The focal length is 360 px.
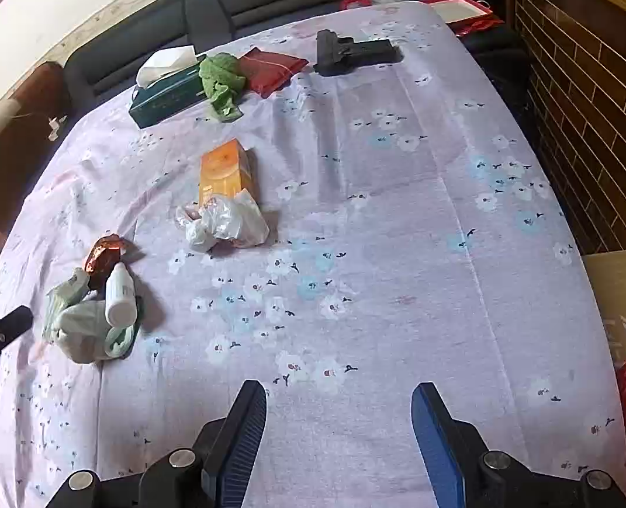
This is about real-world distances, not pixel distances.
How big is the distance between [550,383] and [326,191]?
242mm

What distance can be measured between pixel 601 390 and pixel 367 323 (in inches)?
6.79

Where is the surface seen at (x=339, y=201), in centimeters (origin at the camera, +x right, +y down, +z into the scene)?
(2.3, -4.6, 31.4)

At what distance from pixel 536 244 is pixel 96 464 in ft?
1.365

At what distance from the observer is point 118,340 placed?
0.301 metres

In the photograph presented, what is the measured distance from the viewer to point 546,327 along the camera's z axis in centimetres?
19.9

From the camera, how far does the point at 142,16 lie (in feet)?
4.125

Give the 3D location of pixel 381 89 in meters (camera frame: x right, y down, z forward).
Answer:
(0.080, -0.204, 0.403)

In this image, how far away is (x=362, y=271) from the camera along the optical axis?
268mm

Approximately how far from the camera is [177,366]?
0.272 meters

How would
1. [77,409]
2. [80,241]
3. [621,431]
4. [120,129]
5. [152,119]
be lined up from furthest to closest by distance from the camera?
[120,129] → [152,119] → [80,241] → [77,409] → [621,431]

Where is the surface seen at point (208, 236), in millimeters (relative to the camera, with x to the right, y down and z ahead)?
(-90, -16, 304)

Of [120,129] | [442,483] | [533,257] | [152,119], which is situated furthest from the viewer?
[120,129]

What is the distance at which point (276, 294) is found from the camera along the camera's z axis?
0.923 feet

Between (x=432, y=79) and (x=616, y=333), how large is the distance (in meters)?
0.369

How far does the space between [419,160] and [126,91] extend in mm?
744

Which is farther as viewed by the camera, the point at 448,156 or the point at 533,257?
the point at 448,156

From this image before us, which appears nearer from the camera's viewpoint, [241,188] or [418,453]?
[418,453]

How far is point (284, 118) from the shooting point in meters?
0.409

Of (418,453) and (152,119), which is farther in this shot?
(152,119)

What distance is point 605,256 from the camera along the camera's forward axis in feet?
1.121

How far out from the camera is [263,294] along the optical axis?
0.285m

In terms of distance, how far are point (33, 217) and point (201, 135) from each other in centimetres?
41.6
